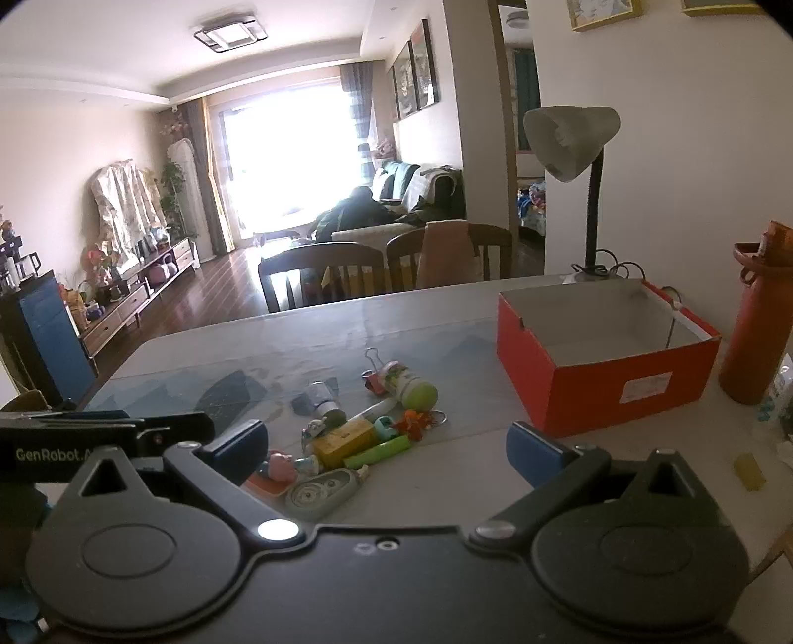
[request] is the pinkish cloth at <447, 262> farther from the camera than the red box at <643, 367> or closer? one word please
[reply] farther
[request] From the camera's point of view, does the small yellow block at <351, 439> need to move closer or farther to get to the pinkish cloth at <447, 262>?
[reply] farther
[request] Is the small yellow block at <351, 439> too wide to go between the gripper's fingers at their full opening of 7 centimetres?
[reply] no
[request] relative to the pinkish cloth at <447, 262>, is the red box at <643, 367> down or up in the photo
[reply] down
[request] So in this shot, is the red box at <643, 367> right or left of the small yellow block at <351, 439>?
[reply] right
